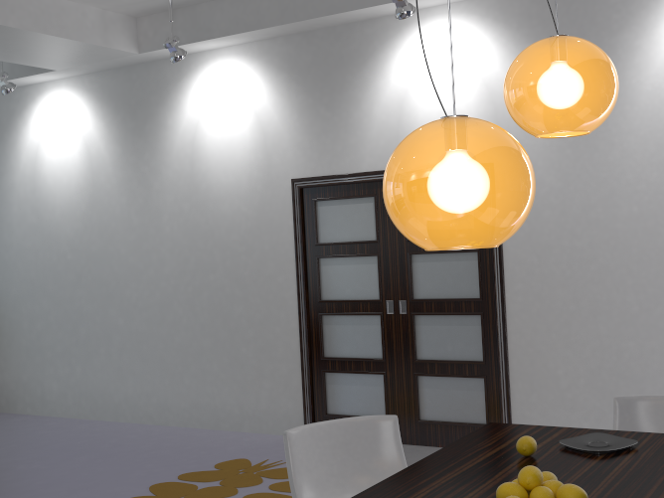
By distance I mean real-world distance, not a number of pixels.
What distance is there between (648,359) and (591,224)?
95 centimetres

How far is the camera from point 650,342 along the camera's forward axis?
5.57 meters

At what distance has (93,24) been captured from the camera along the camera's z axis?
7073 mm

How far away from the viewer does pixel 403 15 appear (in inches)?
227

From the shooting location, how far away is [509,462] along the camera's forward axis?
2.95 metres

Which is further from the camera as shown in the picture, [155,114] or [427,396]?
[155,114]

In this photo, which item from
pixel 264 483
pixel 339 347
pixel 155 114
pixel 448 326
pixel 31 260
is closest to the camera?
pixel 264 483

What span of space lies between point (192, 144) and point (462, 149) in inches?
233

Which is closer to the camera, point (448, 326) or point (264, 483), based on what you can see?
point (264, 483)

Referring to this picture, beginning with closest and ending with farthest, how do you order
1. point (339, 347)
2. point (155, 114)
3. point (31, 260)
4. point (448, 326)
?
1. point (448, 326)
2. point (339, 347)
3. point (155, 114)
4. point (31, 260)

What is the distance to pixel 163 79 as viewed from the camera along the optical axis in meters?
7.73

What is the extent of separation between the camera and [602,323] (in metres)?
5.73

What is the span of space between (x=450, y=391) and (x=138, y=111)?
3.74 metres

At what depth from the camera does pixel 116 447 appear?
7127 millimetres

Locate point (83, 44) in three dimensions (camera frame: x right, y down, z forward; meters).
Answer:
(-1.95, -1.61, 7.04)

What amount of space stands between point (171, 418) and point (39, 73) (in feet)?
11.0

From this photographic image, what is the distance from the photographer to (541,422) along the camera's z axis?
5989mm

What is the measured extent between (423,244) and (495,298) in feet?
13.9

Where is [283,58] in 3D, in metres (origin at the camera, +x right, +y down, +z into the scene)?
(-0.38, -1.52, 7.04)

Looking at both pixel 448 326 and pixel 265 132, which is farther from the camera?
pixel 265 132

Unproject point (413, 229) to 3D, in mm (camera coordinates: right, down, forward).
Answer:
(183, -45, 1982)

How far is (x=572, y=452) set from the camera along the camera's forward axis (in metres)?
3.02

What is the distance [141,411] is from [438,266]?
3242 millimetres
